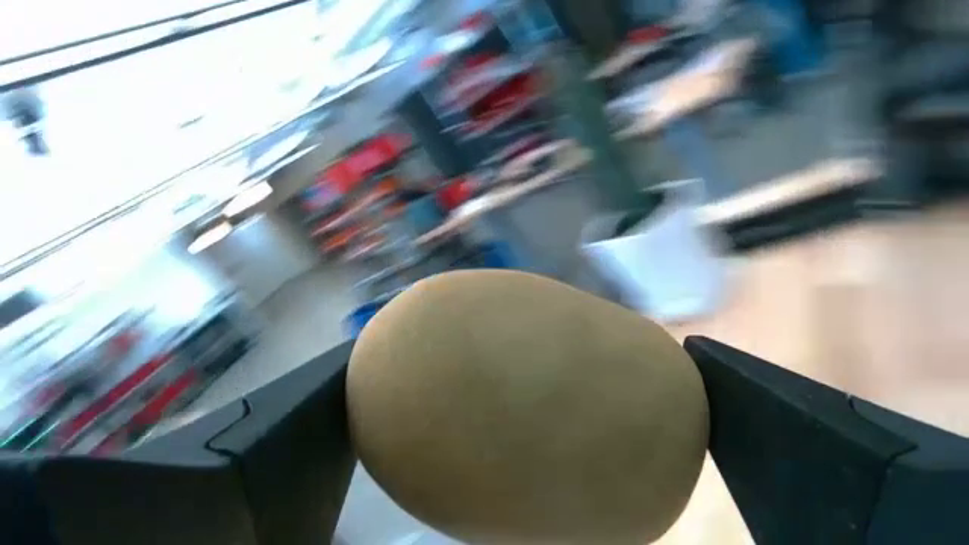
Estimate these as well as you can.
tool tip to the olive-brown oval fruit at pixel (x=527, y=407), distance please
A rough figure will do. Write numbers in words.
thirty-two millimetres
